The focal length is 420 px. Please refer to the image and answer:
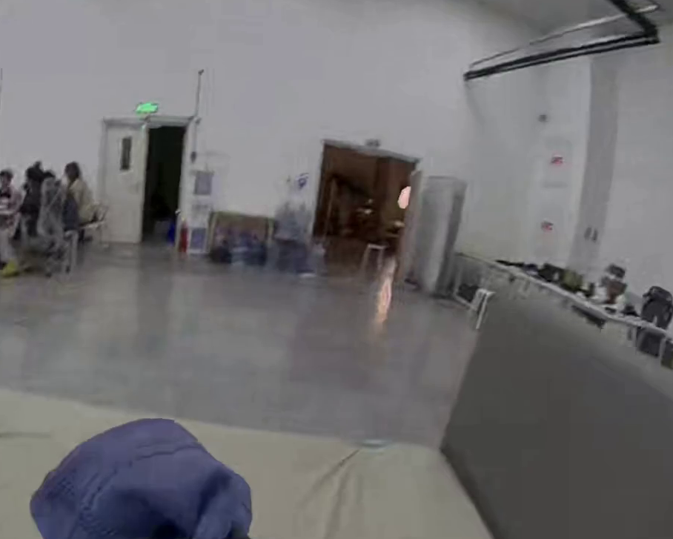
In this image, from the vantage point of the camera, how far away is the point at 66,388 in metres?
1.892

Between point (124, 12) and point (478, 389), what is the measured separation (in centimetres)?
706.0

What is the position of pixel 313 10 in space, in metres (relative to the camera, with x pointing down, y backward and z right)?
(-4.106, -6.070, -0.064)

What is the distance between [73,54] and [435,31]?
5832mm

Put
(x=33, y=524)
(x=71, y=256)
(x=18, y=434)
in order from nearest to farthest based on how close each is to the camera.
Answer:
(x=33, y=524) → (x=18, y=434) → (x=71, y=256)

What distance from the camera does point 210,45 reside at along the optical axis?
19.162ft

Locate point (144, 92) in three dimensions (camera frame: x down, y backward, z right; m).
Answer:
(-2.856, -5.741, -2.706)

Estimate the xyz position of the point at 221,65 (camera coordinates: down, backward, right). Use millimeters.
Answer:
(-3191, -5946, -1533)

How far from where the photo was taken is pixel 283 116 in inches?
249.32

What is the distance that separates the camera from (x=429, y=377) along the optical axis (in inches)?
130.94

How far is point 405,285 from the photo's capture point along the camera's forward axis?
694.6 cm

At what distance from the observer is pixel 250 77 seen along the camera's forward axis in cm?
608.8

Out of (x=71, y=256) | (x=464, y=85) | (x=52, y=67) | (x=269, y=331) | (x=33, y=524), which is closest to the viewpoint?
(x=33, y=524)

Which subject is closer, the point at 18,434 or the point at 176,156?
the point at 18,434

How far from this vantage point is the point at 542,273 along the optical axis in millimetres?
5274

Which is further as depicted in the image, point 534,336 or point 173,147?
point 173,147

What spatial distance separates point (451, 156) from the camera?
705.8 cm

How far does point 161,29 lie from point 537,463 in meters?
6.987

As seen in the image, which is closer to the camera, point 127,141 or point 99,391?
point 99,391

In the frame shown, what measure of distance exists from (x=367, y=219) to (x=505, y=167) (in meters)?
2.714

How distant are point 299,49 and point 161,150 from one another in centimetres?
275.0

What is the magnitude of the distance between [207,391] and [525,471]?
1906 millimetres

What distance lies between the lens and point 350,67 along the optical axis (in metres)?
6.401
